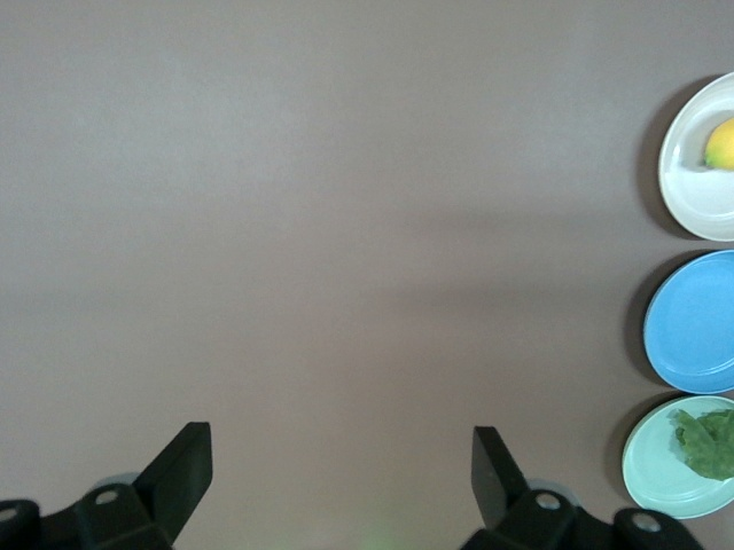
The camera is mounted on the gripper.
Operator: Measure point x=124, y=503 to point x=232, y=488, straight line. Report lengths in metres.
Robot: 0.591
Operator: If I'm looking through this camera, how far away is point x=260, y=433 (metres)?
Robot: 0.609
Operator: What's nearer the camera in this picture, point x=124, y=503 or point x=354, y=288?
Robot: point x=124, y=503
